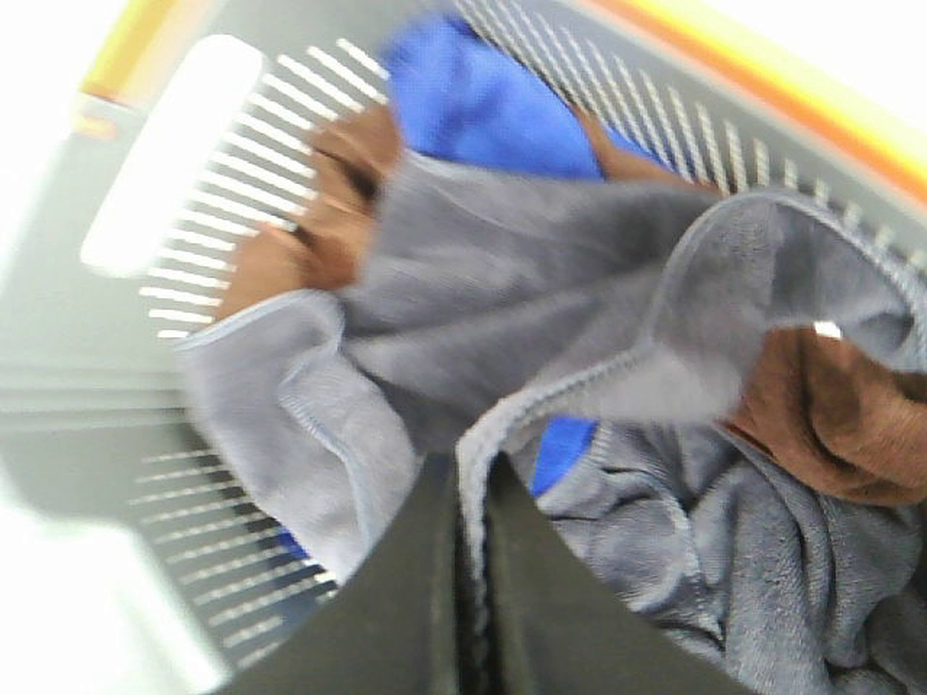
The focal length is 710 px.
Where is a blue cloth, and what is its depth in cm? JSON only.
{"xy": [477, 102], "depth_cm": 30.7}
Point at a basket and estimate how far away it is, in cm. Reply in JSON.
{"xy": [87, 419], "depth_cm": 32.6}
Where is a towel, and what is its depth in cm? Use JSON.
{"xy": [552, 275], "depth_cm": 30.9}
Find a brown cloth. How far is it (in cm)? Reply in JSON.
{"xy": [839, 414], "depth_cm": 24.2}
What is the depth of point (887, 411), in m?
0.226
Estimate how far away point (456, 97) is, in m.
0.305
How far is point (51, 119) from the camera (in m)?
0.264
